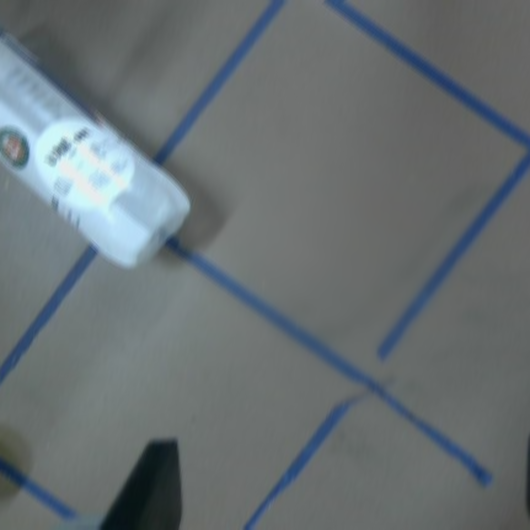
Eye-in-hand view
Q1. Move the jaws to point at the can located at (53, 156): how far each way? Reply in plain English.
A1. 19.0 centimeters to the left and 9.3 centimeters up to line up with the can located at (53, 156).

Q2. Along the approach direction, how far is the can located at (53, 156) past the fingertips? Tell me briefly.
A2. Approx. 24.4 centimeters.

